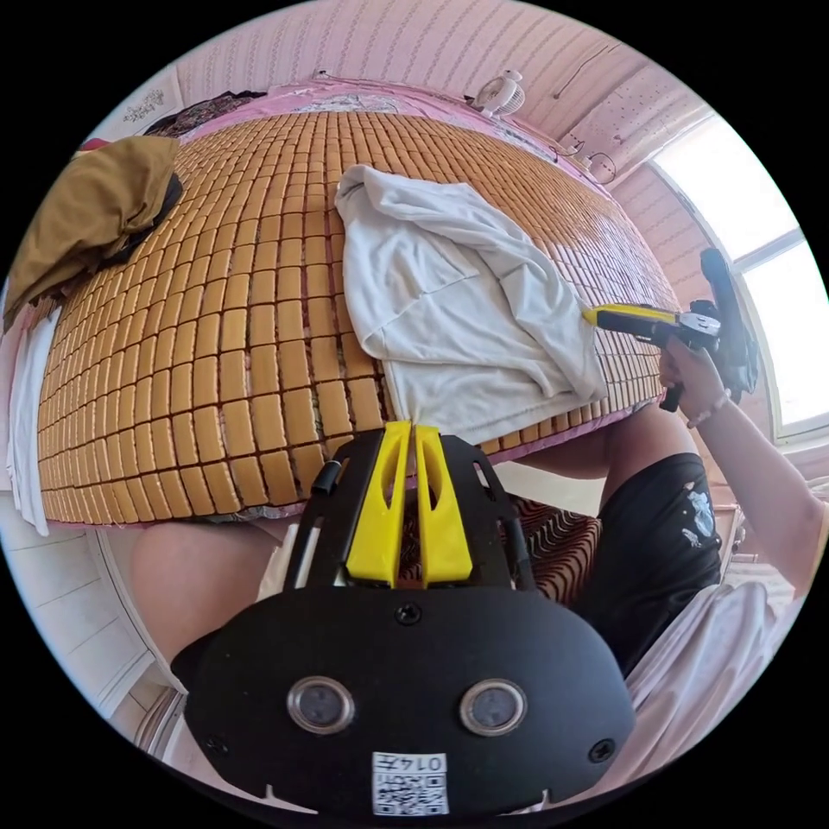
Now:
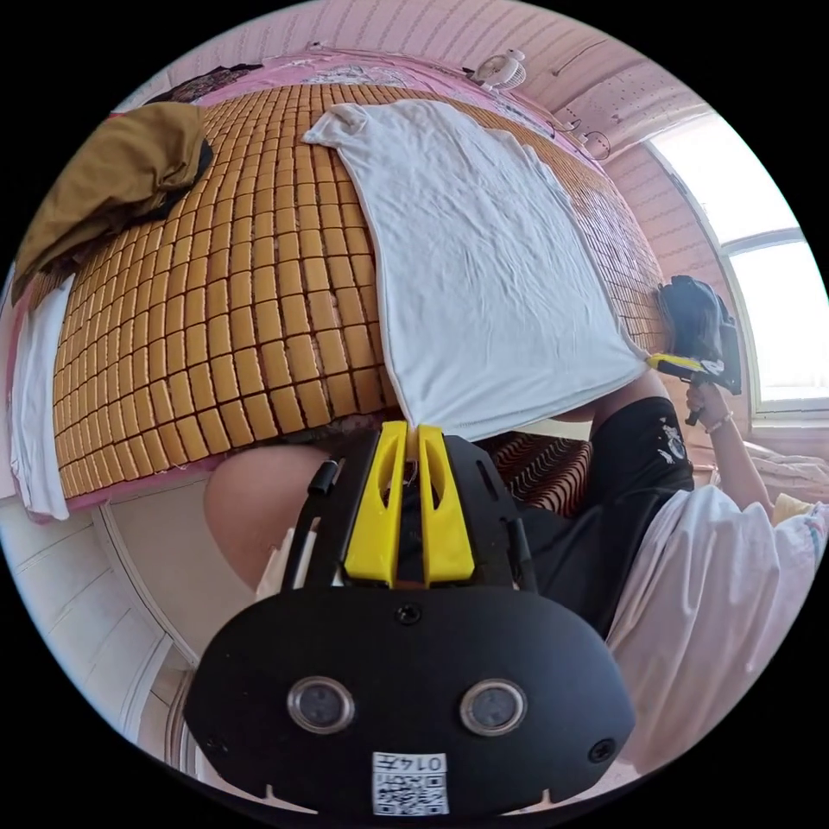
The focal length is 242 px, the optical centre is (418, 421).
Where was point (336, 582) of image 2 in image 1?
on the gripper
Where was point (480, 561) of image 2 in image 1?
on the gripper
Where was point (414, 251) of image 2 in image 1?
[363, 291]
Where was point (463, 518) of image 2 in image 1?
on the gripper
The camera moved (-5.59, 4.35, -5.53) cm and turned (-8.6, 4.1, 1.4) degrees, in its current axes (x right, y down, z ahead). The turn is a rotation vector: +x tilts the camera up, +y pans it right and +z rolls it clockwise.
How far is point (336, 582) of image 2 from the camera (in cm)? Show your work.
Match in image 1: it moves with the camera, so can't triangulate
Depth ≈ 5.6 cm
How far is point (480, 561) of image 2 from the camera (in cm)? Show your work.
Match in image 1: it moves with the camera, so can't triangulate
Depth ≈ 6.1 cm
